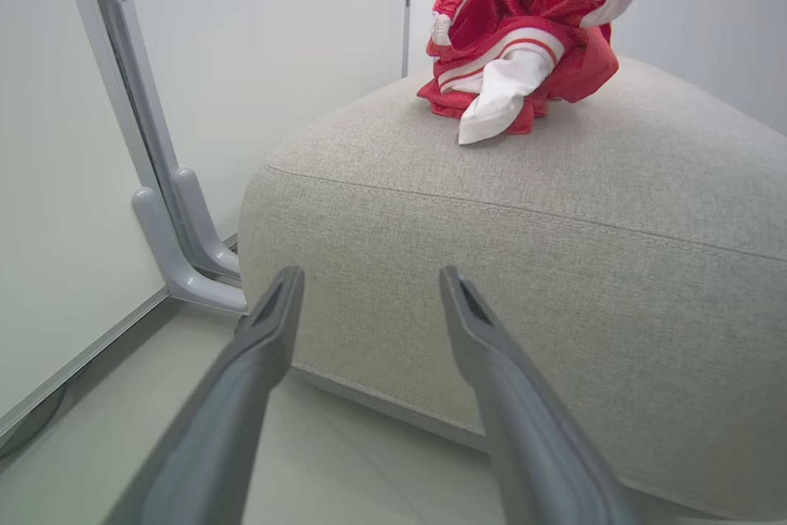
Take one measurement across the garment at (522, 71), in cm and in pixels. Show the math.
Physical size ≈ 15.2 cm
Edges: (433, 71), (615, 71)
Apparent size = 615 - 433 = 182 px
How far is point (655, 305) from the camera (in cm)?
21.7
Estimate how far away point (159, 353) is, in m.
0.56
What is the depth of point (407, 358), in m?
0.32
